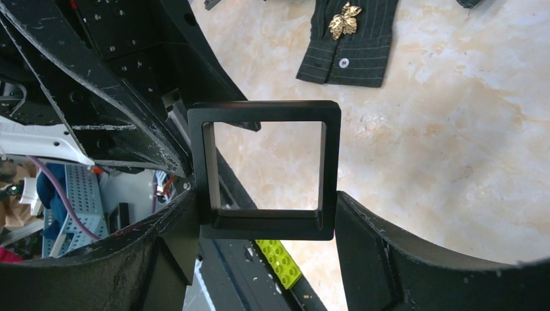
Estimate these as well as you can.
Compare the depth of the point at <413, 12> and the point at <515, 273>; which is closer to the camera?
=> point at <515, 273>
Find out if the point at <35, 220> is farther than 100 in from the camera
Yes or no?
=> no
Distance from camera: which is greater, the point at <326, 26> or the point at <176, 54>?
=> point at <326, 26>
